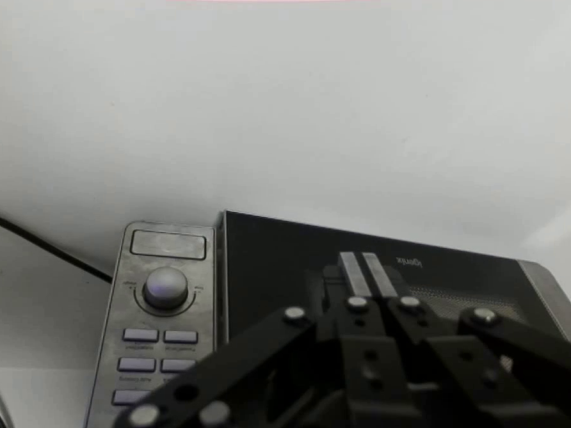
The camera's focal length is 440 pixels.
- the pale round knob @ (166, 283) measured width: 3.1 centimeters.
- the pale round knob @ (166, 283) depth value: 32.2 centimeters.
